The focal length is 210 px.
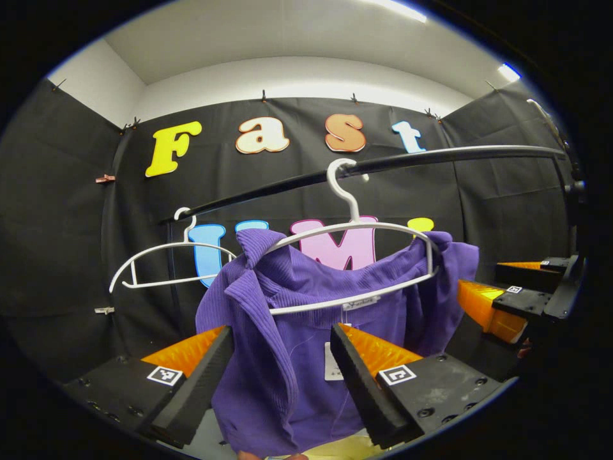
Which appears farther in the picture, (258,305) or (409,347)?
(409,347)

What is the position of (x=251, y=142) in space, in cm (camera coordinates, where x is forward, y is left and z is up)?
(85.3, 24.5, 47.1)

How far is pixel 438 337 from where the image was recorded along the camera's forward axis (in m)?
0.22

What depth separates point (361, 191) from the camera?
86.9 cm

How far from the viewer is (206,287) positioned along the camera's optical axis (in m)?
0.71

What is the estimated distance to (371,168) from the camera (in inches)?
9.70

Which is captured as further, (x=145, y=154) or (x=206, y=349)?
(x=145, y=154)

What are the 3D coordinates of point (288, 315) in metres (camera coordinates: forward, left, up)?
(0.222, 0.019, -0.115)

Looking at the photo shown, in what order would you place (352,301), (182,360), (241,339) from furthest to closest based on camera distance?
(352,301)
(241,339)
(182,360)

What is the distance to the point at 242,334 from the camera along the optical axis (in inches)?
6.69

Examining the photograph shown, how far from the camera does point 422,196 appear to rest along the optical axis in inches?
35.58

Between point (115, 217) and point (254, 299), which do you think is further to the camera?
point (115, 217)

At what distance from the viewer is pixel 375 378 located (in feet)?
0.23

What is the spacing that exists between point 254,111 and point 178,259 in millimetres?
918

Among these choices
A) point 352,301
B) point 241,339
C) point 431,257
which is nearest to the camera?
point 241,339

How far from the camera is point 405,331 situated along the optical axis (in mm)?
297

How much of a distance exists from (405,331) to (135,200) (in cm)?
111.8

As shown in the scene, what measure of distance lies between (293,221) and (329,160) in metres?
0.37

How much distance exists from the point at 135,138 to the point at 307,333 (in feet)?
4.32

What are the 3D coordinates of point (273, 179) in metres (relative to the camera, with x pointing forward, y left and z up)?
(0.840, 0.137, 0.244)

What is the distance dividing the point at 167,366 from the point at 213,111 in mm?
1220

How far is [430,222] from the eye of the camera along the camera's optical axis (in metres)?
0.88

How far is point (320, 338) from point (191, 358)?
0.20 metres
